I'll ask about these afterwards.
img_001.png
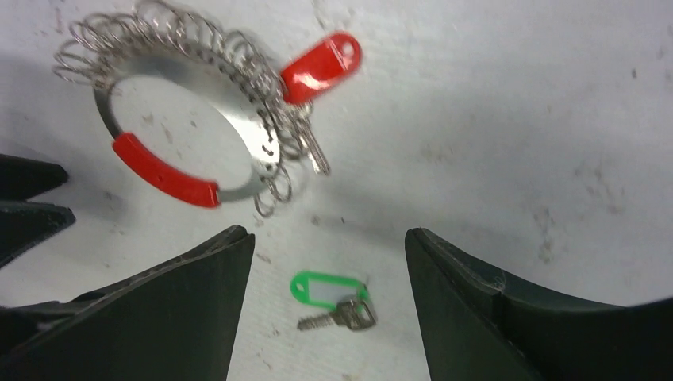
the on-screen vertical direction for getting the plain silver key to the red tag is up
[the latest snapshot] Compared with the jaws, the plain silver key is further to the right in the image.
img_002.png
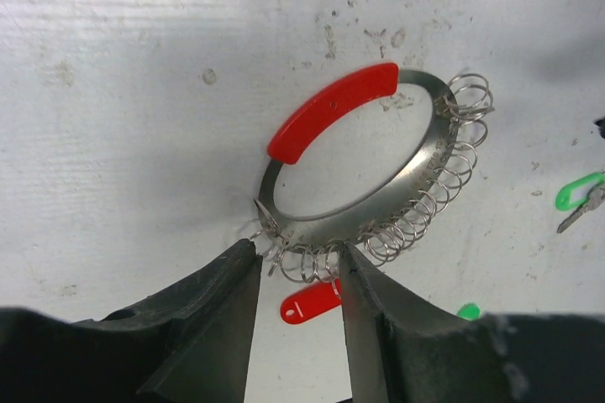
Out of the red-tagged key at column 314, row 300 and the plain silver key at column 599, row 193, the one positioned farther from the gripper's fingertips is the plain silver key.
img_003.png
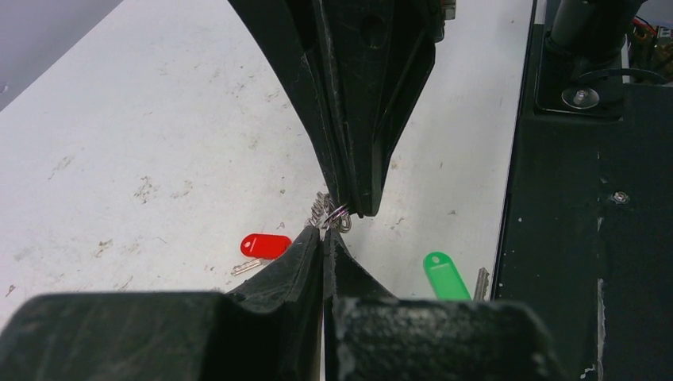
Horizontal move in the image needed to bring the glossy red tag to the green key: right.
